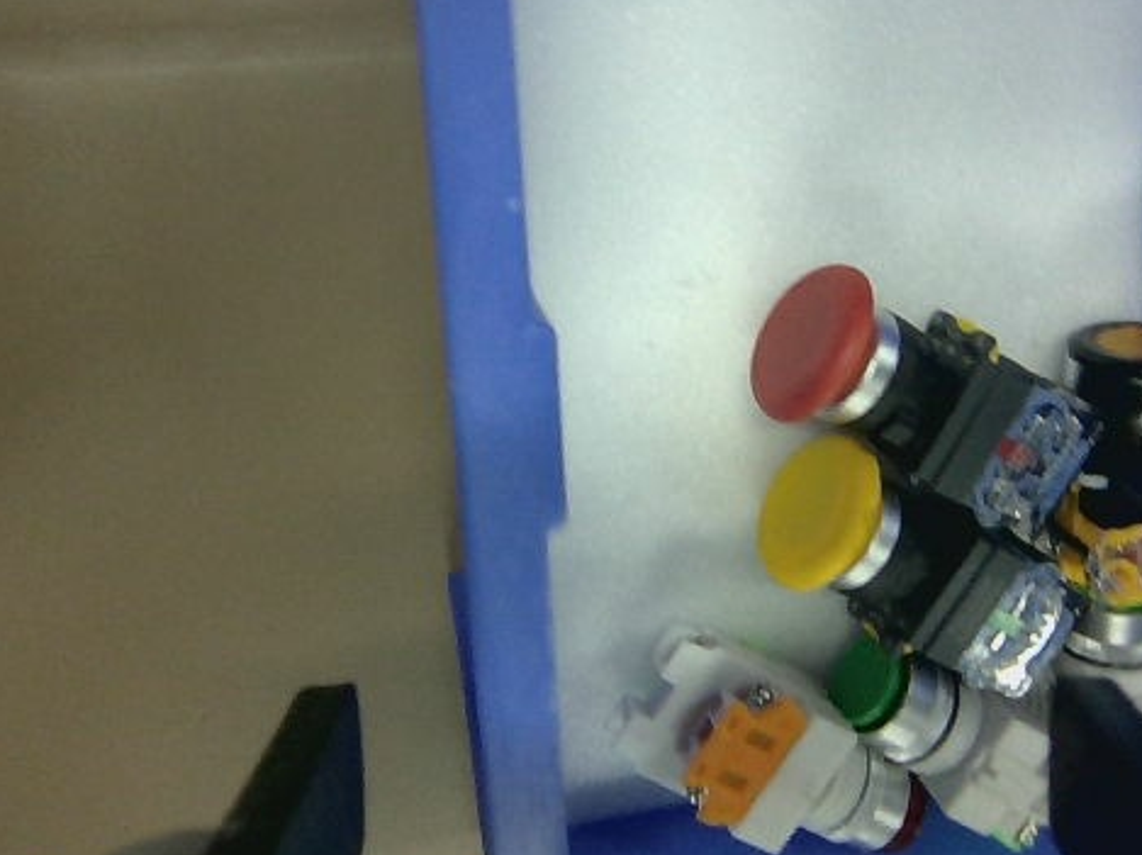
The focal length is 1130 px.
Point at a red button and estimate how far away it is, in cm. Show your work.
Location: (814, 349)
Edges: (813, 274), (813, 415)
Size in pixels = 415 - 274 = 141 px
Physical size ≈ 3.4 cm
Distance = focal length · physical size / size in pixels = 1130 · 3.4 / 141 = 27.2 cm
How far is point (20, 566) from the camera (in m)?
0.276
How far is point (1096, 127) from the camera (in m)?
0.276
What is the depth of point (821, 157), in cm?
26.5
